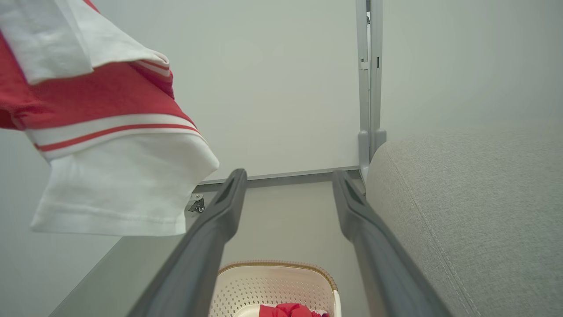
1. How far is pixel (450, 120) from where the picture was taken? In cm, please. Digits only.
78.1
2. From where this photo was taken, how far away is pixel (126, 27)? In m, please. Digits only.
0.771
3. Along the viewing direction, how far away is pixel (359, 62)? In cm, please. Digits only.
74.5
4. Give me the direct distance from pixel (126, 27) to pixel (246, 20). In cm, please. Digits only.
45.6
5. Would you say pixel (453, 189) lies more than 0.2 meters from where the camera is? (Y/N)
Y.
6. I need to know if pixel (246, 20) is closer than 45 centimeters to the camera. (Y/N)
N.
